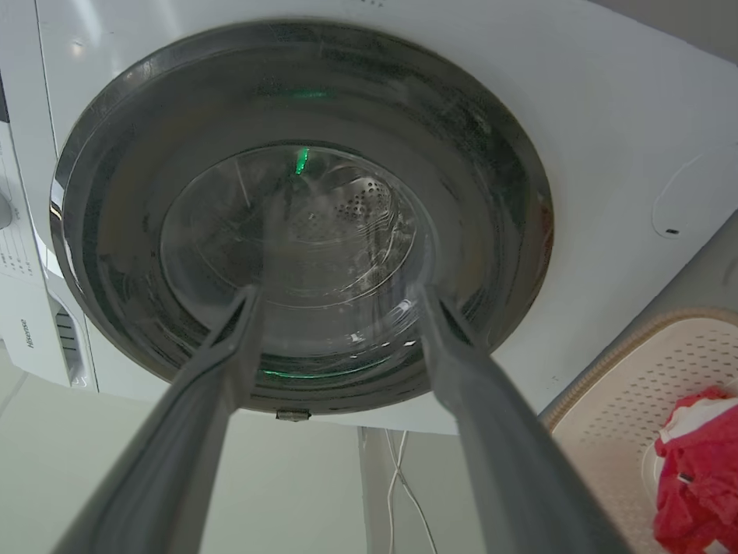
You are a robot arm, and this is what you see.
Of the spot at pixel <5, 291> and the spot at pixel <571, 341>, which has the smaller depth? The spot at pixel <5, 291>
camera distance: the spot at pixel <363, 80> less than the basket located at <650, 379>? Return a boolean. True
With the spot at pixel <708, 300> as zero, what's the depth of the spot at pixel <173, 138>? -7.4 inches
